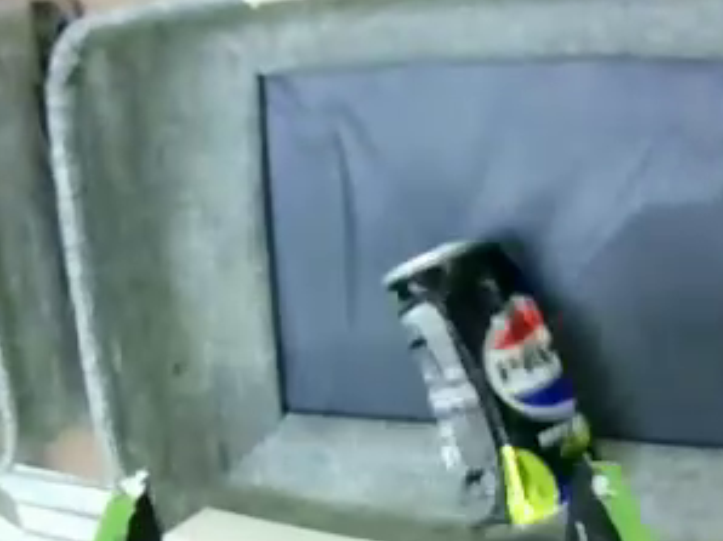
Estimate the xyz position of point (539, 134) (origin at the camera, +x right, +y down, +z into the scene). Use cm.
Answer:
(6.7, -5.1, 32.4)

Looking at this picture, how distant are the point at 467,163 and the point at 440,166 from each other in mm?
11

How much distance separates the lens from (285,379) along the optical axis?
1.274 feet

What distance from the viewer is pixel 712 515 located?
11.28 inches

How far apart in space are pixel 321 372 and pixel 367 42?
141 millimetres

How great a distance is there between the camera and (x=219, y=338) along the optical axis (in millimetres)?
373

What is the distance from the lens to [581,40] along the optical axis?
0.300 meters

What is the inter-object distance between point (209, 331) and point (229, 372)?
0.020 meters

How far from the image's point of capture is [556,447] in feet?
0.982

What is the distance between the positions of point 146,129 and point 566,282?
0.176 m

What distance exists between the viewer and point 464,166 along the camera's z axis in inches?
13.46

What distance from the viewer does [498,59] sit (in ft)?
1.051

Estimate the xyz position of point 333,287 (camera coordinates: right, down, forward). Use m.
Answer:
(-0.012, 0.007, 0.376)

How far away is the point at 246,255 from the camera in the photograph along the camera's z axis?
373 mm

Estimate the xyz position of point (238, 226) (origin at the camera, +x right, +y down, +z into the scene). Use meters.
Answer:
(-0.051, -0.019, 0.370)

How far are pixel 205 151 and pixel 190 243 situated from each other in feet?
0.128

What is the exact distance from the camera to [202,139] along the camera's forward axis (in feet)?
1.187
